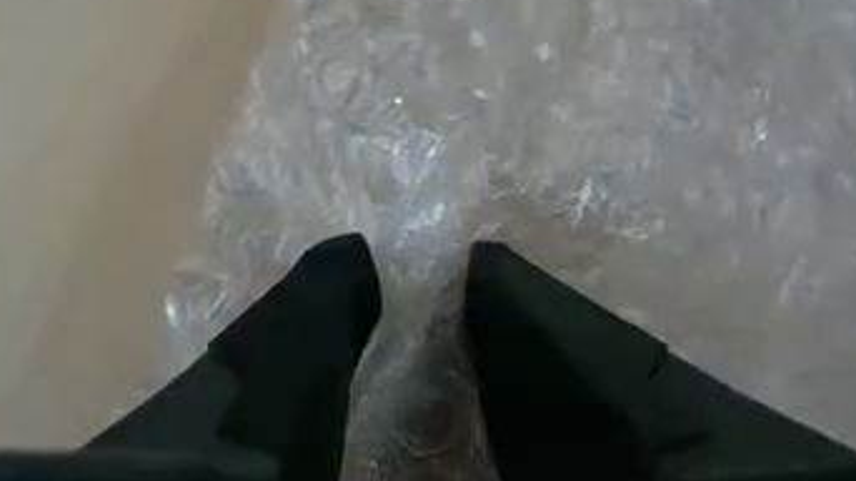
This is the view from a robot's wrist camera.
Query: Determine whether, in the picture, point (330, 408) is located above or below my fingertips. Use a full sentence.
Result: In the picture, point (330, 408) is below the fingertips.
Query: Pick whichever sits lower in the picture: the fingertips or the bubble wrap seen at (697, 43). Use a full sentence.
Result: In the picture, the fingertips appear lower than the bubble wrap seen at (697, 43).
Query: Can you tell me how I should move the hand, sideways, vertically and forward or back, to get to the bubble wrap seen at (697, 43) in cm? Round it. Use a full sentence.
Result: For the jaws to reach the bubble wrap seen at (697, 43), they need to travel 4 cm right, 3 cm up and 1 cm forward.
